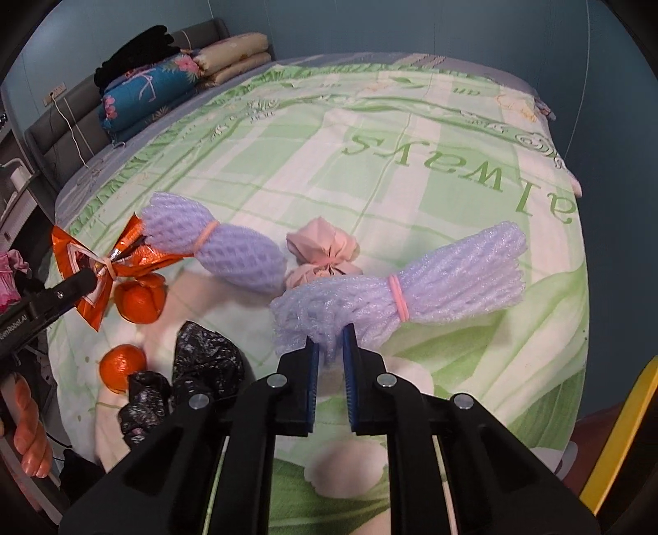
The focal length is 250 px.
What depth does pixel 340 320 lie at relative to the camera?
113 millimetres

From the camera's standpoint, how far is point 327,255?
0.640ft

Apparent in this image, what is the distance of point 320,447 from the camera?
132 mm

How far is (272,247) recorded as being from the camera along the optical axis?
18.3cm

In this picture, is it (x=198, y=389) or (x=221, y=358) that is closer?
(x=198, y=389)

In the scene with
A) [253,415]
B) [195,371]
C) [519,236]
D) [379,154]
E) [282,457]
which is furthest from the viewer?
[379,154]

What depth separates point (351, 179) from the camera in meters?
0.287

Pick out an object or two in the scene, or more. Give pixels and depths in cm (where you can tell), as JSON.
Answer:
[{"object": "black bag", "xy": [205, 362], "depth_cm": 16.3}, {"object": "purple foam net", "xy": [395, 288]}]

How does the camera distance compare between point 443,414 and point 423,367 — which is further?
point 423,367

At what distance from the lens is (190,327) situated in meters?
0.186

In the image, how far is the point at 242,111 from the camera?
1.803ft

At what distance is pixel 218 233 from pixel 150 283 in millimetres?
112

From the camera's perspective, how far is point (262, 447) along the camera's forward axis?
0.161ft

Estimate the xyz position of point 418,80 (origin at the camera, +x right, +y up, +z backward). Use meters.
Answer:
(0.225, 0.473, -0.485)

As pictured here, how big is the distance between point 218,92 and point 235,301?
1.289 metres

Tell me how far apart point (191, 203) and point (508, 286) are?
0.225 meters

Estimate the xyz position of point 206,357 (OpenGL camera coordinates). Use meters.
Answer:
(-0.094, -0.068, -0.167)

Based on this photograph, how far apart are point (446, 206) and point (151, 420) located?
31.5 cm
